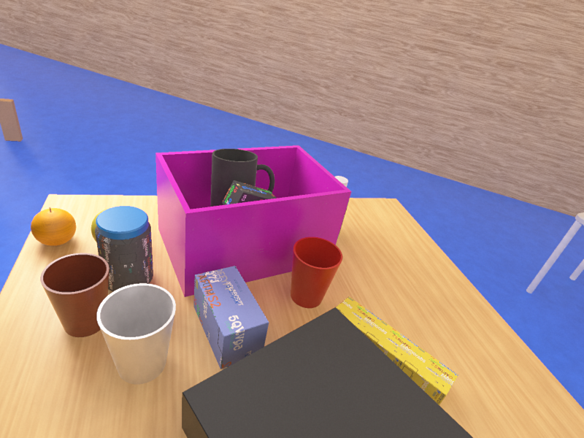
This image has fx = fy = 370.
range the jar near <125, 245> to the cup near <312, 277> (cm): 29
the spot at <561, 387> → the box near <401, 351> length (cm): 29
the cup near <312, 277> or the spot at <228, 424> in front: spot at <228, 424>
